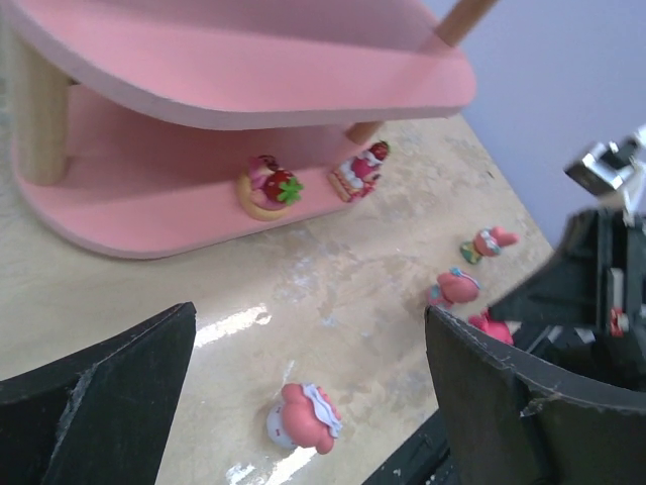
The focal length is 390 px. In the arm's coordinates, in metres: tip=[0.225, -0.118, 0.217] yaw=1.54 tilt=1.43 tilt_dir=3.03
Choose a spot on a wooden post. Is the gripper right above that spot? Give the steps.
Wooden post: at (36, 83)
Spot straight below the gripper: (182, 404)
Error right in the picture ≈ -0.135 m
Error up in the picture ≈ 0.134 m
Picture right, in the arm's axes = (cos(yaw), sin(yaw)) = (cos(1.54), sin(1.54)) = (0.031, 1.000)
Picture up, in the arm's axes = (-sin(yaw), cos(yaw)) = (-1.000, 0.031)
Move = error right × picture right + error up × picture up = -0.135 × (0.031, 1.000) + 0.134 × (-1.000, 0.031) = (-0.138, -0.131) m
New position = tip + move = (0.225, -0.118) + (-0.138, -0.131) = (0.087, -0.249) m
Length of the move = √((-0.138)² + (-0.131)²) = 0.190 m
Lined up (within 0.02 m)? 0.190 ≥ 0.02, so no
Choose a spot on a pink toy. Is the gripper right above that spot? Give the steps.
Pink toy: at (456, 287)
Spot straight below the gripper: (182, 404)
Error right in the picture ≈ 0.282 m
Error up in the picture ≈ 0.150 m
Picture right, in the arm's axes = (cos(yaw), sin(yaw)) = (cos(1.54), sin(1.54)) = (0.031, 1.000)
Picture up, in the arm's axes = (-sin(yaw), cos(yaw)) = (-1.000, 0.031)
Move = error right × picture right + error up × picture up = 0.282 × (0.031, 1.000) + 0.150 × (-1.000, 0.031) = (-0.141, 0.287) m
New position = tip + move = (0.225, -0.118) + (-0.141, 0.287) = (0.084, 0.169) m
Length of the move = √((-0.141)² + 0.287²) = 0.320 m
Lined up (within 0.02 m)? 0.320 ≥ 0.02, so no
